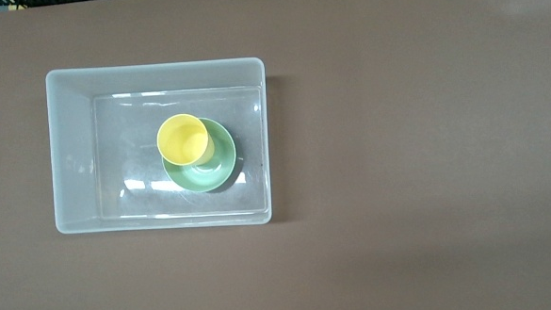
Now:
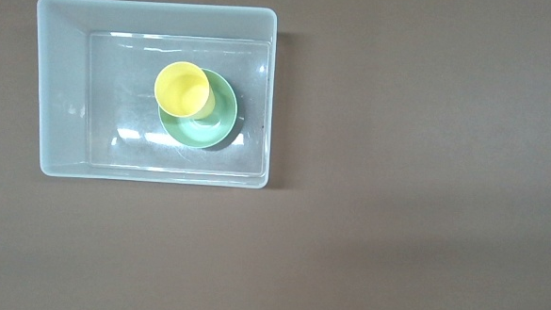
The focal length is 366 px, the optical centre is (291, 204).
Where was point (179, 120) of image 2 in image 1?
[182, 167]
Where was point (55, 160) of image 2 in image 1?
[69, 218]
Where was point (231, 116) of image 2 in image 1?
[230, 158]
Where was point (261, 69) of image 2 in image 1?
[254, 111]
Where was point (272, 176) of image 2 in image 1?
[275, 211]
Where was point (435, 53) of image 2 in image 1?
[416, 78]
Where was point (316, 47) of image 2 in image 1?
[303, 86]
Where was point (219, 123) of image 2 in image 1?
[220, 166]
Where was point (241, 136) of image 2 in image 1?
[242, 175]
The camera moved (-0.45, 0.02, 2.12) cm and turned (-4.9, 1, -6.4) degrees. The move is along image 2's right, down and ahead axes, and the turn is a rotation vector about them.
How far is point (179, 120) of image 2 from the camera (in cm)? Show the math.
In image 1: (182, 167)
Lens distortion: small
With the camera's turn undone = (182, 167) rotated by (4.9, -1, 6.4) degrees = (180, 122)
Shift in y = 122 − 120 = 2 px, too small to triangulate
Depth ≈ 59.0 cm
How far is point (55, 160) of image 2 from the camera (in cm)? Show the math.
In image 1: (69, 218)
Lens distortion: small
With the camera's turn undone = (69, 218) rotated by (4.9, -1, 6.4) degrees = (61, 161)
Shift in x = 61 − 55 = 6 px, too small to triangulate
Depth ≈ 53.4 cm
